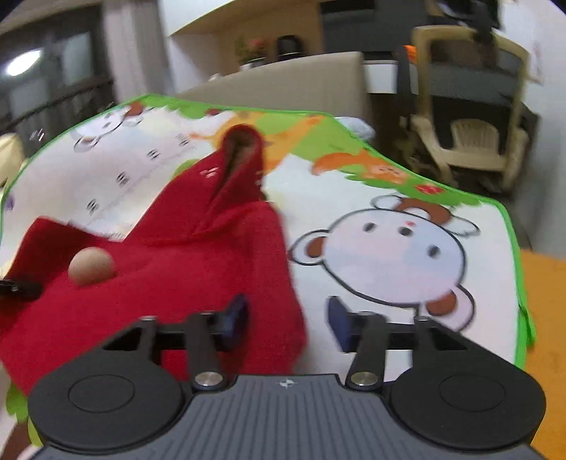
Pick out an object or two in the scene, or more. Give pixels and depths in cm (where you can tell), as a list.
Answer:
- mat (389, 247): 28.2 cm
- beige plastic chair (474, 141): 71.9 cm
- orange floor (544, 318)
- pompom (92, 266)
- garment (177, 269)

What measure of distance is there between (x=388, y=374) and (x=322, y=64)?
1.345 m

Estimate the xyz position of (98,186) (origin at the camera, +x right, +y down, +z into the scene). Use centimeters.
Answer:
(-44.8, -12.9, 50.4)

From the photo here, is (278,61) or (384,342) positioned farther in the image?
(278,61)

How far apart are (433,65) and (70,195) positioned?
1110mm

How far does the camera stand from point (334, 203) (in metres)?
0.392

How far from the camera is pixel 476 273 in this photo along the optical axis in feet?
0.719

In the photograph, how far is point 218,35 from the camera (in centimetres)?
175.6

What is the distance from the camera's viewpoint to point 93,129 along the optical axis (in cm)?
52.3

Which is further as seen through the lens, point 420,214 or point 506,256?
point 420,214

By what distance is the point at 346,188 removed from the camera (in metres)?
0.458

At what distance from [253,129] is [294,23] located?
1.791 m

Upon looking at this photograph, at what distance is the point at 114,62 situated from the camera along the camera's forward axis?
175.1cm

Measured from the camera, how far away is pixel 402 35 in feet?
3.513

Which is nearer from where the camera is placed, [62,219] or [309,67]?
[62,219]

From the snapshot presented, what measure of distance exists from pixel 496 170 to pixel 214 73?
220.4 centimetres

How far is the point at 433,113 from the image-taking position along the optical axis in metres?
0.748

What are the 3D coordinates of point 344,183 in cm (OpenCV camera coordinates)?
(11.1, -11.0, 49.3)
